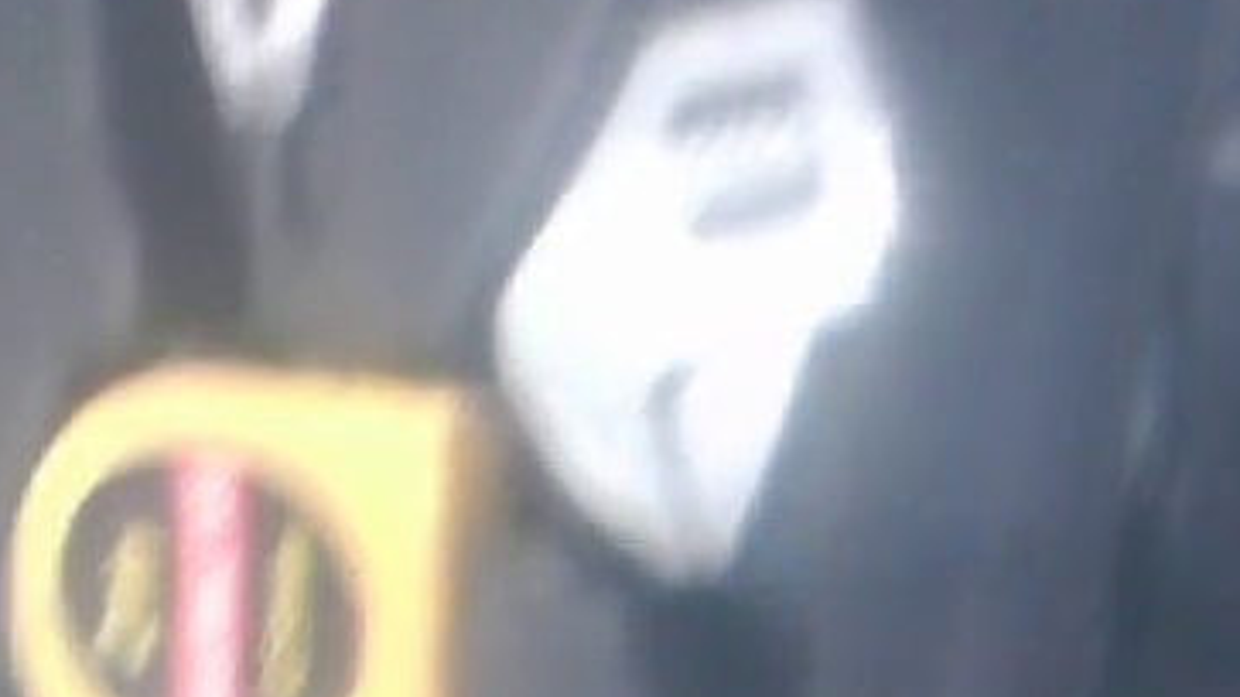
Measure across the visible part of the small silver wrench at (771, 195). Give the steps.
Physical size ≈ 3.3 cm
Edge pixels: (599, 128), (895, 244)
Size in the image = √((895 − 599)² + (244 − 128)²) = 318 px
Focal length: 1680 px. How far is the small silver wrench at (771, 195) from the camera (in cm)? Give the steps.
Distance from the camera = focal length × physical size ÷ size in the image = 1680 × 3.3 ÷ 318 = 17.4 cm
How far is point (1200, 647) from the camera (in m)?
0.16
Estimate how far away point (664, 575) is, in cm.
18.2
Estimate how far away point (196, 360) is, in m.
0.19
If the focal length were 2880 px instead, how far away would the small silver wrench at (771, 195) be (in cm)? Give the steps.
Distance from the camera = focal length × physical size ÷ size in the image = 2880 × 3.3 ÷ 318 = 29.9 cm
